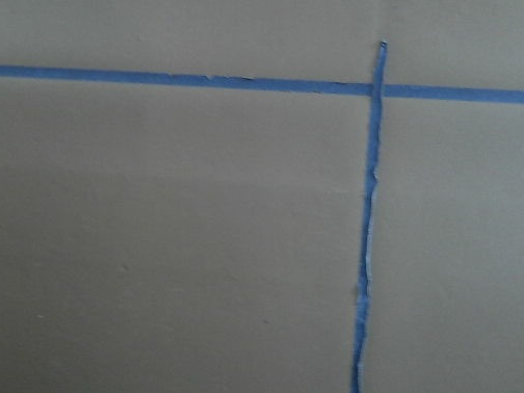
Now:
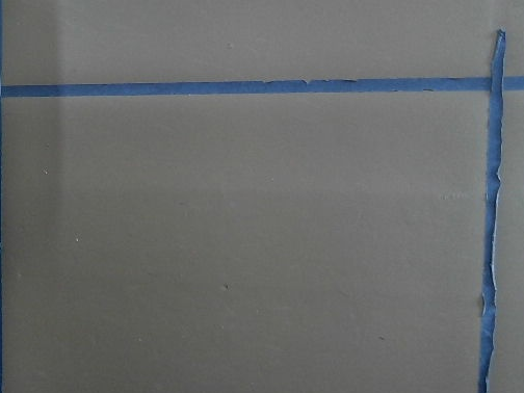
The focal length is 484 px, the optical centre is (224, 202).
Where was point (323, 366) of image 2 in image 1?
[210, 346]
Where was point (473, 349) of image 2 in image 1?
[346, 334]
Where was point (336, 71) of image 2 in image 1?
[236, 69]
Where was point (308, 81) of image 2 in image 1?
[209, 77]
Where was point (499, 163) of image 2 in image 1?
[376, 163]
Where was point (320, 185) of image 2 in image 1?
[216, 175]
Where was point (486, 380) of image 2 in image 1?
[358, 364]
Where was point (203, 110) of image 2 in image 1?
[112, 98]
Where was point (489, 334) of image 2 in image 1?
[362, 321]
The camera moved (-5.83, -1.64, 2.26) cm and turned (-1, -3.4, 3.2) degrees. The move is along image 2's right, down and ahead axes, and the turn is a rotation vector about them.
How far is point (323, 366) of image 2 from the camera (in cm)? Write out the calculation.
In image 1: (210, 346)
Lens distortion: small
With the camera's turn undone = (210, 346) rotated by (1, 3.4, -3.2) degrees = (247, 337)
Disparity in x = 247 - 323 = -76 px
Pixels from centre = 247 - 224 = 23 px
Depth = (focal length × move right - pixels from centre × move ahead) / disparity = (484 × (-5.83) - 23 × 2.26) / (-76) = (-2821.72 - 51.98) / (-76) = -2873.7 / (-76) = 37.8 cm
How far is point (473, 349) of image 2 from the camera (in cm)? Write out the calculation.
In image 1: (346, 334)
Lens distortion: small
With the camera's turn undone = (346, 334) rotated by (1, 3.4, -3.2) degrees = (384, 319)
Disparity in x = 384 - 473 = -89 px
Pixels from centre = 384 - 224 = 160 px
Depth = (focal length × move right - pixels from centre × move ahead) / disparity = (484 × (-5.83) - 160 × 2.26) / (-89) = (-2821.72 - 361.6) / (-89) = -3183.32 / (-89) = 35.8 cm
